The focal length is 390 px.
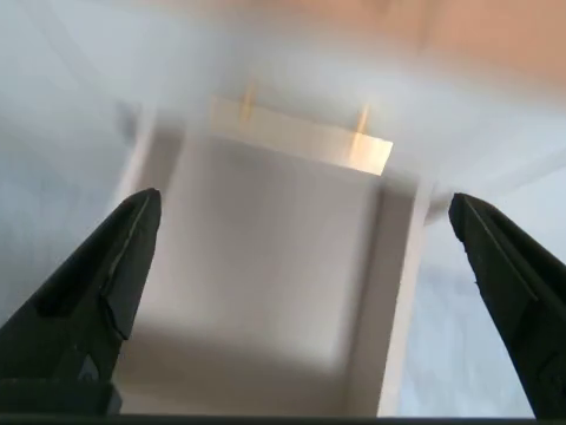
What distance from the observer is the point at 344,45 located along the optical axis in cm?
21.2

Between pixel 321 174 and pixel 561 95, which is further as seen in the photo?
pixel 321 174

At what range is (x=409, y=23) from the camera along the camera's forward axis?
0.695 feet

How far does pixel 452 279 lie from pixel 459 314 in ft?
0.281

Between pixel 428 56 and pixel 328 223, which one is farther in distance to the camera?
pixel 328 223

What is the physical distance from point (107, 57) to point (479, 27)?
0.807ft

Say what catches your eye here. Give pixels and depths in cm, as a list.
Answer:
- drawer (270,272): 57.6 cm

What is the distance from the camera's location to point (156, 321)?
1.775 feet

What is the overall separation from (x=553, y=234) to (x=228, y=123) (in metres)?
0.418

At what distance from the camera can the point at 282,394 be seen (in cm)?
54.0

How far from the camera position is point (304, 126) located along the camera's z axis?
0.324 meters

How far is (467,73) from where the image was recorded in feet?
0.693

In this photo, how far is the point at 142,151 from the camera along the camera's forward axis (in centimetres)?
44.9

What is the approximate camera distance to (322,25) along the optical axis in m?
0.205

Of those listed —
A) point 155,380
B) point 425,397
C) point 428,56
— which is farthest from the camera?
point 425,397

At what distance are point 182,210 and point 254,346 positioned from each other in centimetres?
22.3

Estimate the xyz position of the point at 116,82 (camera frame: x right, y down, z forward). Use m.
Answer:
(-0.136, -0.107, 0.313)

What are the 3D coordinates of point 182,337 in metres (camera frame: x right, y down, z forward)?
(-0.141, 0.174, 0.541)
